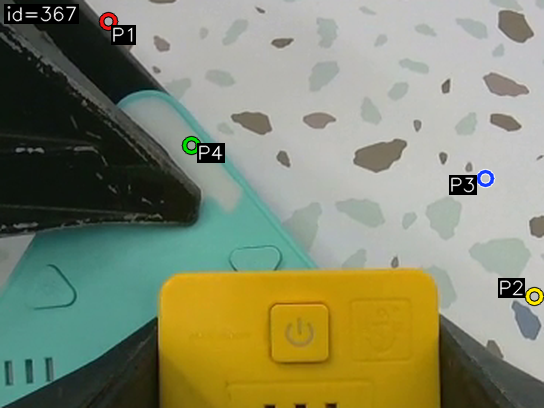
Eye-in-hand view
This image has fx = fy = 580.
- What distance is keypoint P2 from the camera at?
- 8.1 inches.
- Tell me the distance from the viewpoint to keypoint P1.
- 10.8 inches.
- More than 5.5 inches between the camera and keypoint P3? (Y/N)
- Y.
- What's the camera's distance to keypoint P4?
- 7.0 inches.
